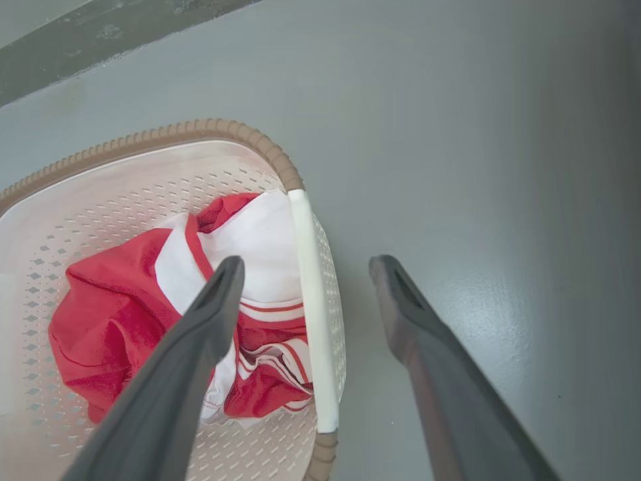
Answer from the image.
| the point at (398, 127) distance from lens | 29.8 centimeters |
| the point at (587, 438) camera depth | 22.9 centimeters |
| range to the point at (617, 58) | 26.1 centimeters |
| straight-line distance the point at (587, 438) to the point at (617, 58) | 28.8 centimeters |
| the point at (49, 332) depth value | 27.1 centimeters |
